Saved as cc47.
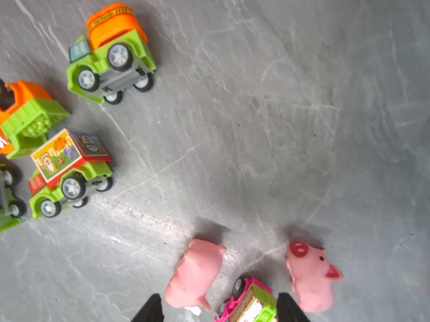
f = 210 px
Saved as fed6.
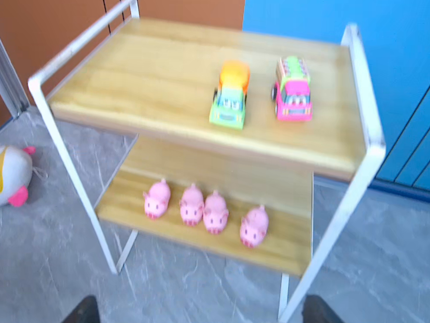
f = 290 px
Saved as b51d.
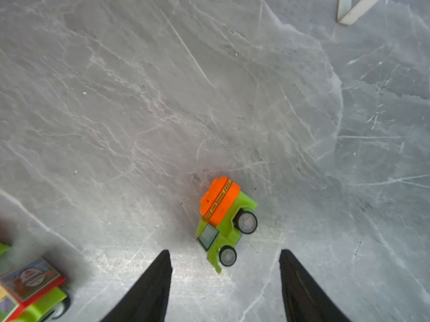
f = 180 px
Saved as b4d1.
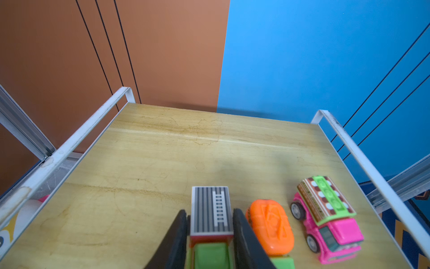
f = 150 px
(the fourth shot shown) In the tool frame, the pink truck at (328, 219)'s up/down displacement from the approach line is 9 millimeters down.
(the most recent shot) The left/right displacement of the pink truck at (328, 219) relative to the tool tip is 81 millimeters right.
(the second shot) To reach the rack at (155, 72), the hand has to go left.
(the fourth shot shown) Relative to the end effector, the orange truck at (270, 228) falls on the right.
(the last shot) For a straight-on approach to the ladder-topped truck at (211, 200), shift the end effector 0 millimeters left and 6 millimeters up.
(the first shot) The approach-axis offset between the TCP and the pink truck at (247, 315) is 26 millimeters.
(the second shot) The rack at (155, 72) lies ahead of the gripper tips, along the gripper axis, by 250 millimeters.
